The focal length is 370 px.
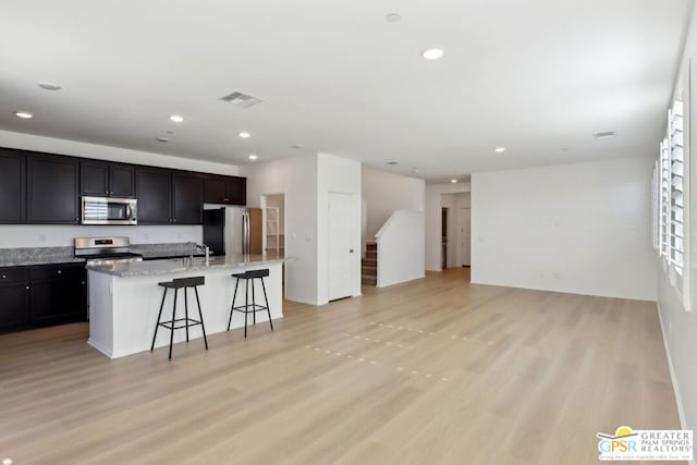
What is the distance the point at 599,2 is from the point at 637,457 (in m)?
2.83

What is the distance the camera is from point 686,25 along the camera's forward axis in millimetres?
2402

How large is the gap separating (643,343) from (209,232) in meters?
7.03

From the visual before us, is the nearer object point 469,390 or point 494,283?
point 469,390

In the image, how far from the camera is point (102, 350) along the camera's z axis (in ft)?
13.6

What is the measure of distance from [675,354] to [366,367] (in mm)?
2769

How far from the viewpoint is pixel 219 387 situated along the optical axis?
3236 mm

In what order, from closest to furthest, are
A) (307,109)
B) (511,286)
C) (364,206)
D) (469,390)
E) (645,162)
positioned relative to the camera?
(469,390), (307,109), (645,162), (511,286), (364,206)

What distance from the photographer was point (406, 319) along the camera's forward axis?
18.2 feet

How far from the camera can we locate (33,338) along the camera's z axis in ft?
15.2

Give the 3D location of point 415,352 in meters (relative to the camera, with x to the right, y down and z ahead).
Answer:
(0.75, 1.35, 4.12)

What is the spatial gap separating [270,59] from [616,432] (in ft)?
12.3

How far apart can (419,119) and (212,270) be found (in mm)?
3299

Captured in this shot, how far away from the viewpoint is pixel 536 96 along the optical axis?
147 inches

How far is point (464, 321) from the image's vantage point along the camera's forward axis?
5422mm

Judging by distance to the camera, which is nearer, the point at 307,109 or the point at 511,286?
the point at 307,109

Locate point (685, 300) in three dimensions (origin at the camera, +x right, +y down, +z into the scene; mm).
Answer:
(2204, 442, 2400)

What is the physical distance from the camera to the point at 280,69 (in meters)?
3.11

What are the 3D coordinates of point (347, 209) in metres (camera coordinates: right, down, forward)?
(-0.01, -0.45, 7.27)

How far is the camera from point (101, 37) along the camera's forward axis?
2.59 meters

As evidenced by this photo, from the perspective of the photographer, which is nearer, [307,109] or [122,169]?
[307,109]

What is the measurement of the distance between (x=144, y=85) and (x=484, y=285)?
7.74 meters

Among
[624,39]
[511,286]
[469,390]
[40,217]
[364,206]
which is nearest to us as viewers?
[624,39]
